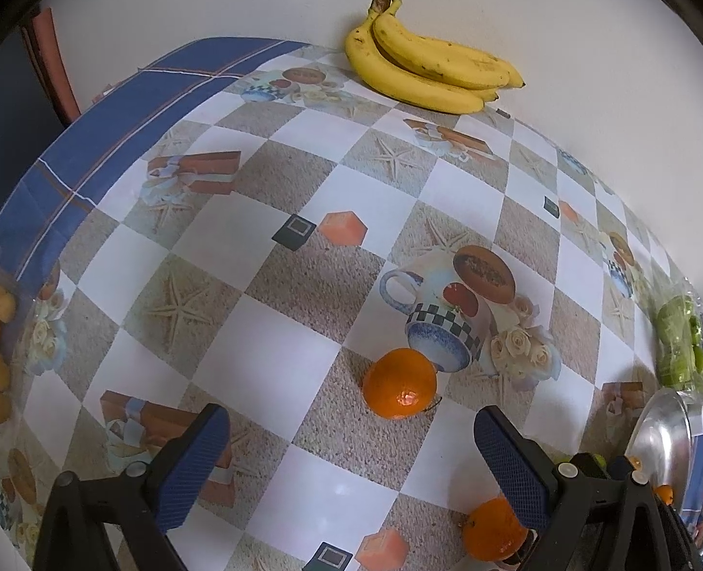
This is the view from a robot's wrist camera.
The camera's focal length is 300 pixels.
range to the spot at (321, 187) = 21.0 centimeters
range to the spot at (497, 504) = 11.3 centimeters
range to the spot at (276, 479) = 13.0 centimeters
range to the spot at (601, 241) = 24.3 centimeters
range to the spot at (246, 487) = 12.5 centimeters
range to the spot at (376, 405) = 13.2 centimeters
